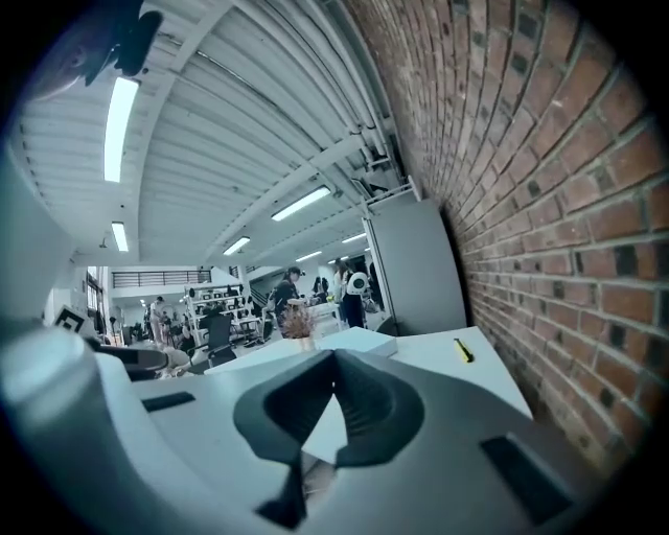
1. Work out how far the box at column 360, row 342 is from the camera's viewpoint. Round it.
64 cm
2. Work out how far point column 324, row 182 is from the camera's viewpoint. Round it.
273 cm
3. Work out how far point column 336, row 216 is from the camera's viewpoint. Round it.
422 cm
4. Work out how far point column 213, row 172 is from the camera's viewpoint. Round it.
172 cm
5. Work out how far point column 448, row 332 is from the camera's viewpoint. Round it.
59 cm
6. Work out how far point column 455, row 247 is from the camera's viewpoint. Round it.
106 cm
